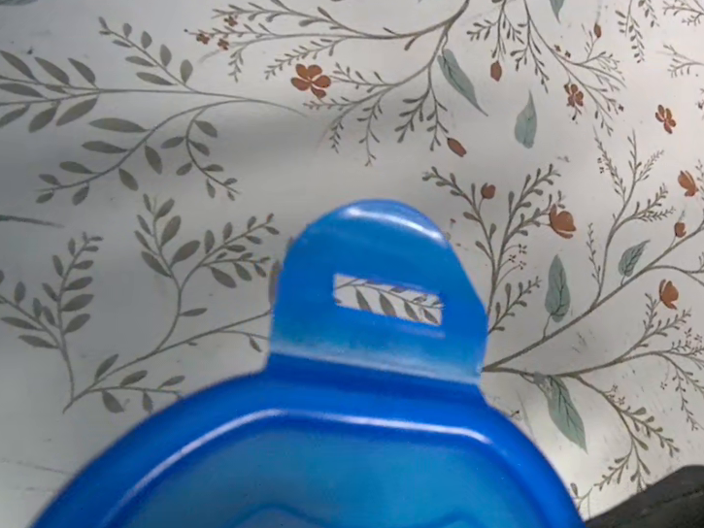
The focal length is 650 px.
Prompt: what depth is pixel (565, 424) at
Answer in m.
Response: 0.272 m

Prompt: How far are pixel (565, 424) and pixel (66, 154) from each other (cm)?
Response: 20.4 cm

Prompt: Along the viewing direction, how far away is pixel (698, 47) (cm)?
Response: 39.5 cm

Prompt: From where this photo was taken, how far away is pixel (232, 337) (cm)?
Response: 24.2 cm

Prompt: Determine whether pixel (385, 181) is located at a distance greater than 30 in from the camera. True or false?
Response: false

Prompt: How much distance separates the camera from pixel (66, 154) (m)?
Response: 0.245 m

